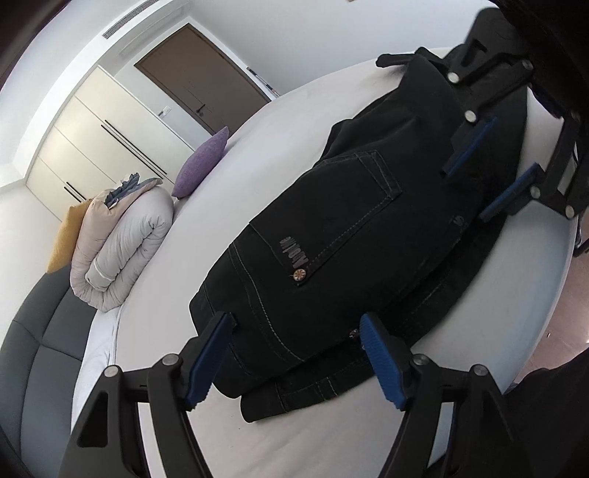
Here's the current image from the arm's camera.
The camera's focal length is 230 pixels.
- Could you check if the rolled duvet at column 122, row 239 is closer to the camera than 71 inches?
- yes
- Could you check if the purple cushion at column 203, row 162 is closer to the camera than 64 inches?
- yes
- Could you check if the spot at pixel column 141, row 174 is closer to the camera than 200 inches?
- yes
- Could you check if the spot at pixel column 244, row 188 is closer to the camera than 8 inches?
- no
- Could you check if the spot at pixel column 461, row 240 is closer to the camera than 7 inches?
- yes
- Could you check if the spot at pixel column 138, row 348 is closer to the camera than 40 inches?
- yes
